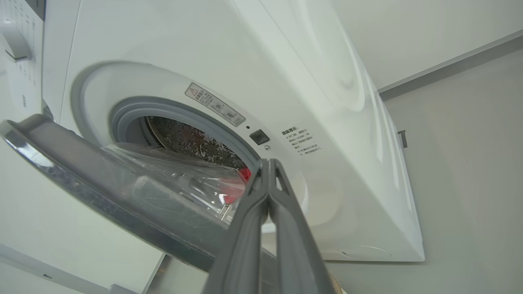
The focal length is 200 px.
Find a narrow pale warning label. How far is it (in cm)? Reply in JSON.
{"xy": [195, 92], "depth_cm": 22.9}
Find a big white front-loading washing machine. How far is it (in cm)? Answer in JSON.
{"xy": [240, 67], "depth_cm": 18.6}
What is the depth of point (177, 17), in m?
0.166
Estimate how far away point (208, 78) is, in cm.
20.1
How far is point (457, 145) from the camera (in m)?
0.500
